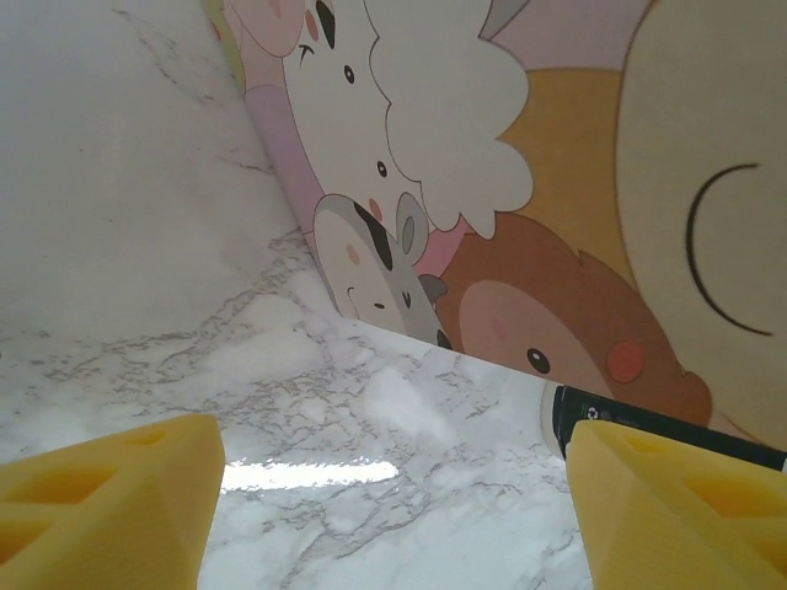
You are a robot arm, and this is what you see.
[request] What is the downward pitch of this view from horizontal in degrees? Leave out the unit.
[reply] 59
